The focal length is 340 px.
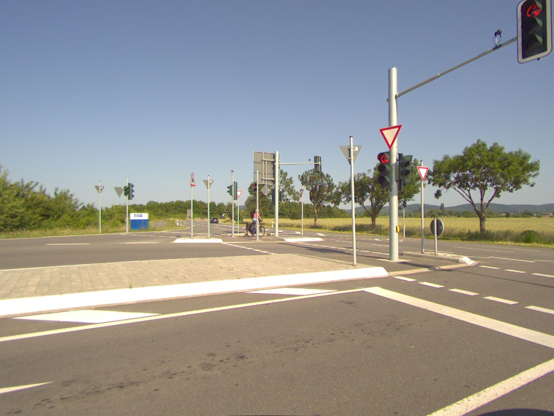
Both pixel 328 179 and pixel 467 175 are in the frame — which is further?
pixel 328 179

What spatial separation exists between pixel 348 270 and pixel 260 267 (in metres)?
2.06

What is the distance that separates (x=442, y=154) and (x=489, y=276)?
30.6 metres

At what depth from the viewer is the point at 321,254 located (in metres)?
11.7

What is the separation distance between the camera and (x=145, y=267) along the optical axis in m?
7.47

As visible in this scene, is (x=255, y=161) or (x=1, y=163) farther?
(x=1, y=163)

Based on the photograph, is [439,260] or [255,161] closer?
[439,260]

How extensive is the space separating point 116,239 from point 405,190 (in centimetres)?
3474

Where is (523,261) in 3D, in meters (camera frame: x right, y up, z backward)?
(8.05, -1.67, -11.34)

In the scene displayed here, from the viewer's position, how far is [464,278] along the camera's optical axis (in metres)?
7.84

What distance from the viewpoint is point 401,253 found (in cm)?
1256

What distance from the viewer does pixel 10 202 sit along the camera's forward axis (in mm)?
26360

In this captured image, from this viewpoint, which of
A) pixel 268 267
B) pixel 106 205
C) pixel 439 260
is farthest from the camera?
pixel 106 205

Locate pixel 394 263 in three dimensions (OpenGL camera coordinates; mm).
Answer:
(3303, -1508, -9641)

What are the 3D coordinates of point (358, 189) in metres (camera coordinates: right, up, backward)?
(11.55, 2.46, -48.75)

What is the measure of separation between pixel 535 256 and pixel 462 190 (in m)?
24.7

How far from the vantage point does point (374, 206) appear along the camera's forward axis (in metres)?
47.0

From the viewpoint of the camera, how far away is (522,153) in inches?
1303

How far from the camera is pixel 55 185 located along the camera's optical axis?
114 ft

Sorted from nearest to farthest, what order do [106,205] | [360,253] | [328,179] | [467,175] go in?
[360,253] → [467,175] → [106,205] → [328,179]

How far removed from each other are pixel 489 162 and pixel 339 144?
94.4 ft

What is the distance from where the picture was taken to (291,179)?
240ft

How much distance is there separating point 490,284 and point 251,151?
19460mm
